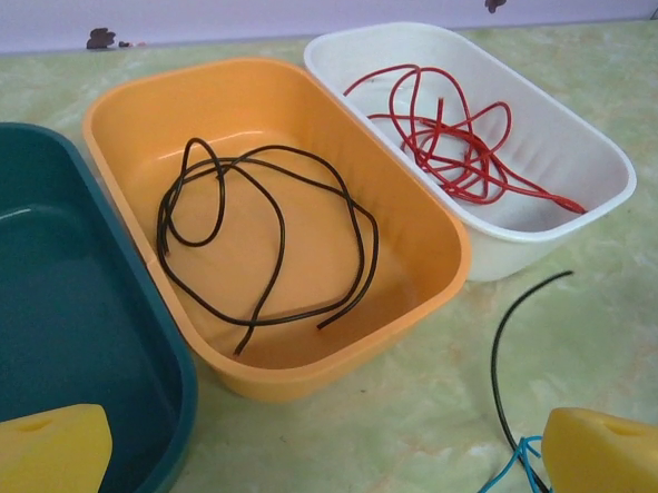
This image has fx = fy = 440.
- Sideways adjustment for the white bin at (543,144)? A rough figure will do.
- Should be 17 cm to the right.
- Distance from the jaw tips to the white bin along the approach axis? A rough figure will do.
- Roughly 29 cm.
